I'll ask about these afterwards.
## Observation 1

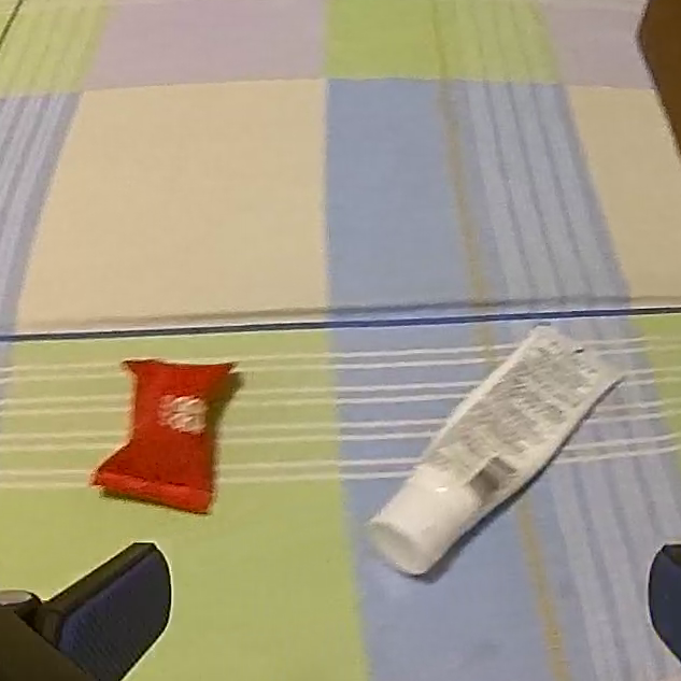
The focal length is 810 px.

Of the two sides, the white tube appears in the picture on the right.
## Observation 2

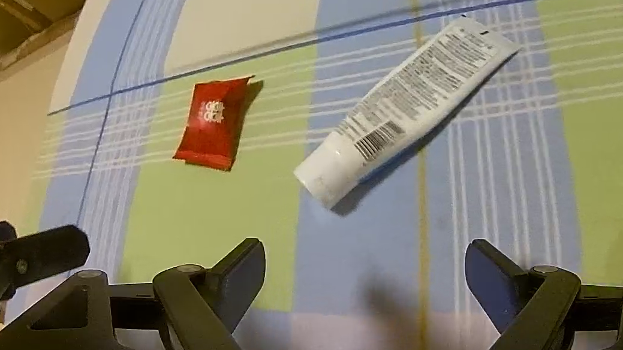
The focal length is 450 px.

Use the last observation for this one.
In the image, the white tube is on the right.
